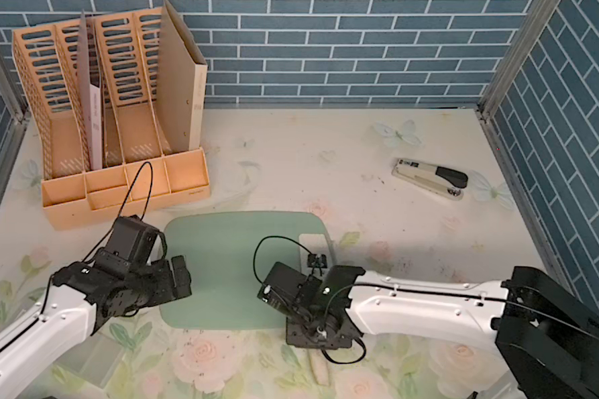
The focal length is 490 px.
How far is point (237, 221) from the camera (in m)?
1.048
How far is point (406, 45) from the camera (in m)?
1.130
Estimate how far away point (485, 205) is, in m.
1.079
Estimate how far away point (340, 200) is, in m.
1.065
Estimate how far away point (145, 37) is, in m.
1.086
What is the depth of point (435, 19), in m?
1.082
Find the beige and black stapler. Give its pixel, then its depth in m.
(448, 183), 1.051 m
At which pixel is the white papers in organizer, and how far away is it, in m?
(91, 96), 0.861 m
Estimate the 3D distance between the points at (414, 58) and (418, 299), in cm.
76.5
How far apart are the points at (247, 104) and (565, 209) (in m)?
0.735
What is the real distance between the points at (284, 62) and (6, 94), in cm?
68.0
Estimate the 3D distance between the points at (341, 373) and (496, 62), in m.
0.817
